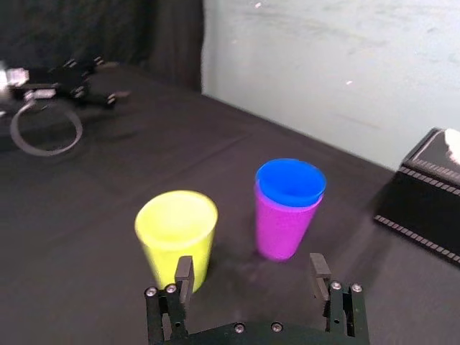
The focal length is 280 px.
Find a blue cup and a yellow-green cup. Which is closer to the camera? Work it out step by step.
Blue cup: at (291, 182), depth ≈ 30.4 cm
Yellow-green cup: at (175, 226), depth ≈ 26.1 cm
Comparison: 26.1 < 30.4
Closer: yellow-green cup
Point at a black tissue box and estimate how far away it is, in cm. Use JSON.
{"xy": [419, 206], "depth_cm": 30.9}
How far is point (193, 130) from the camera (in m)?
0.539
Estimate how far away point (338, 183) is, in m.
0.425
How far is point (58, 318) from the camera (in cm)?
23.9
